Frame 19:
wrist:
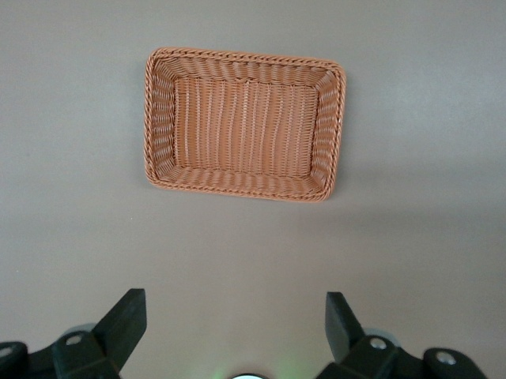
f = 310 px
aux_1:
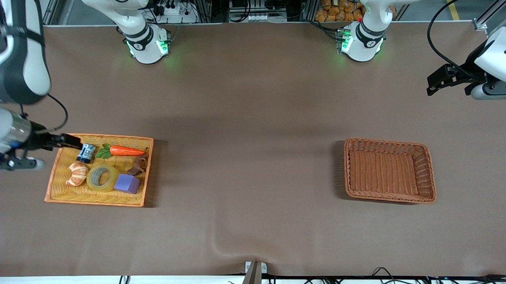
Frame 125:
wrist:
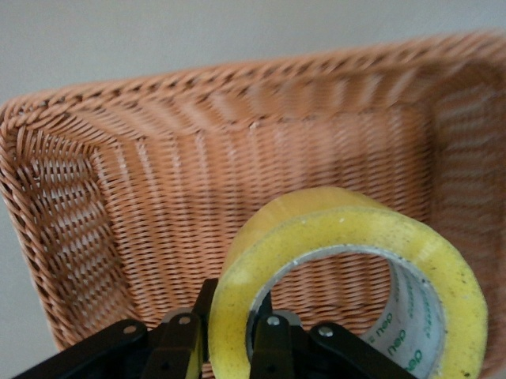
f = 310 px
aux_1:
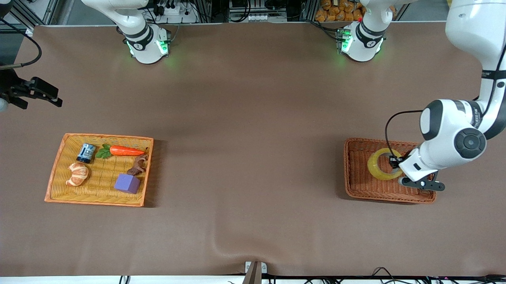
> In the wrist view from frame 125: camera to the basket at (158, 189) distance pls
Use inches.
10.4 inches
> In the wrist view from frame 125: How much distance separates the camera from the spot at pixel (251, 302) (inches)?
4.6 inches
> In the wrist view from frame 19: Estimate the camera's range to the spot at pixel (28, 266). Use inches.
26.2 inches
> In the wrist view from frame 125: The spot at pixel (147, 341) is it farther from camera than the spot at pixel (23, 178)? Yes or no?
no
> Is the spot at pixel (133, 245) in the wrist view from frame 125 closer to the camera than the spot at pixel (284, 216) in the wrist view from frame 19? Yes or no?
yes
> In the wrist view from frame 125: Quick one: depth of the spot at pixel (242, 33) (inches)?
9.2 inches
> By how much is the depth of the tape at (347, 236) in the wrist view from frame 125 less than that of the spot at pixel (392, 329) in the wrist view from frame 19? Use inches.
21.5 inches
